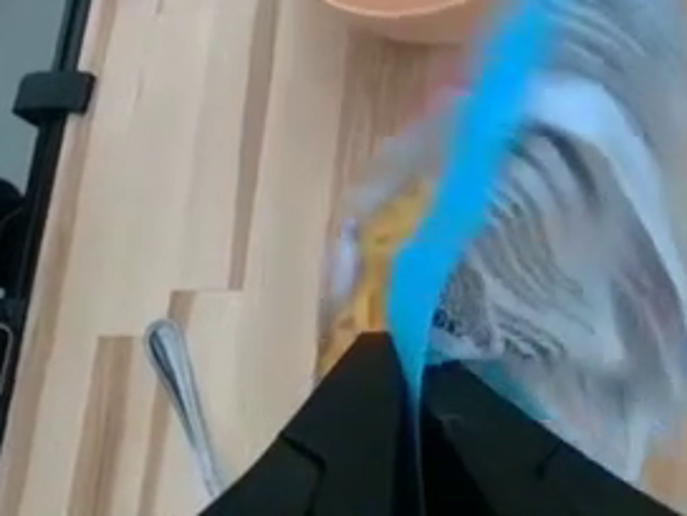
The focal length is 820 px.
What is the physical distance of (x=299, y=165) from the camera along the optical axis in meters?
0.429

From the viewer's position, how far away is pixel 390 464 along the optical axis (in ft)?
0.232

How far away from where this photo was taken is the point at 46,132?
20.02 inches

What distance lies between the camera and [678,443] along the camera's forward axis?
0.327 meters

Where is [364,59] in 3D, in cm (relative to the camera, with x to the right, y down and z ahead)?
(1.1, -10.5, 43.1)

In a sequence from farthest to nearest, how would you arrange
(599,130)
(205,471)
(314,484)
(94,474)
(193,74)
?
(193,74), (94,474), (205,471), (599,130), (314,484)

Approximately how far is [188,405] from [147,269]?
82 millimetres

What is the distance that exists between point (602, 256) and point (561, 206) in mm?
12

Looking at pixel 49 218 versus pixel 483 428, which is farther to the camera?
pixel 49 218

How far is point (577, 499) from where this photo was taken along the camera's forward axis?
0.064 m

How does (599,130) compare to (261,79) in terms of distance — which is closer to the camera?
(599,130)

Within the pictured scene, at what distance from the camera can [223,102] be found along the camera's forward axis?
459 mm

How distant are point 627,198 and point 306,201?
0.301 m

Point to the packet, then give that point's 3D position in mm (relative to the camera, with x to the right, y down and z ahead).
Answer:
(574,228), at (35, -4, 124)

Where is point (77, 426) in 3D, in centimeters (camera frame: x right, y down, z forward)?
(-14.4, 9.0, 44.0)

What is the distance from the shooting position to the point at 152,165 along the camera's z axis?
46.7 centimetres

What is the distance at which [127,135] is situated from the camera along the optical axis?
1.577ft

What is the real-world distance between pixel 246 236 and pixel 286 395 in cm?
8.7
